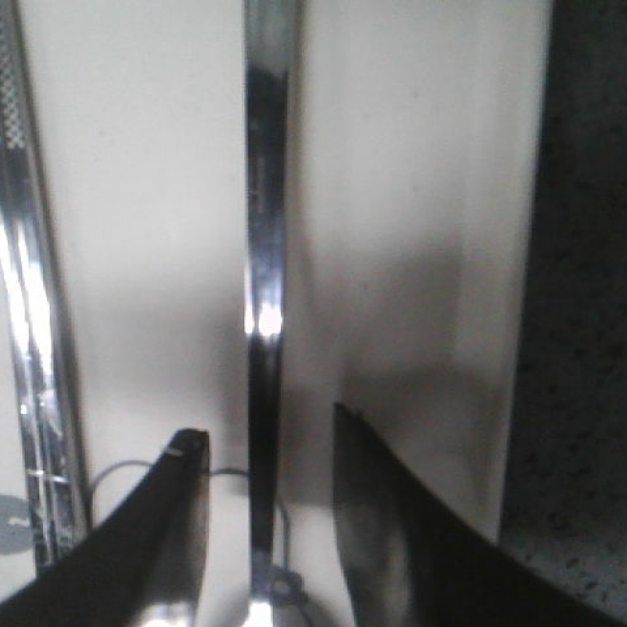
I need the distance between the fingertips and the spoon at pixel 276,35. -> 77 mm
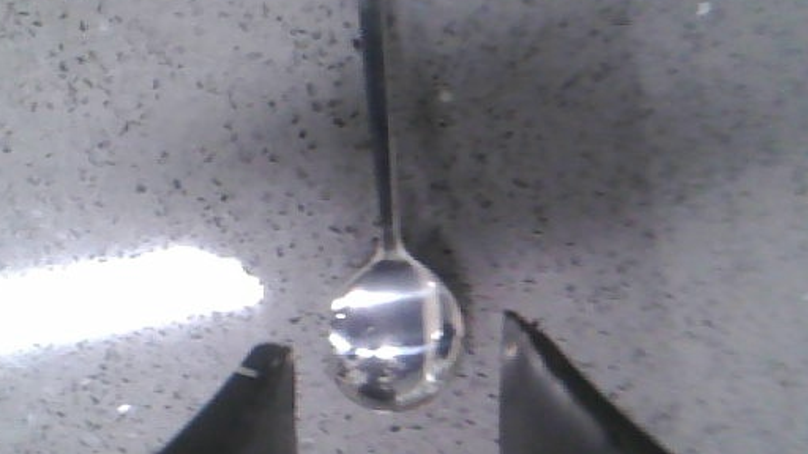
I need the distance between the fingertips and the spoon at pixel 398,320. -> 95 mm
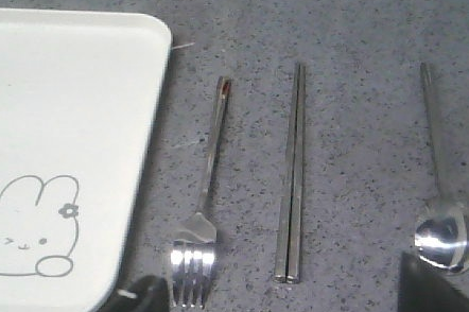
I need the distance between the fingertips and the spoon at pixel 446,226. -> 227 mm
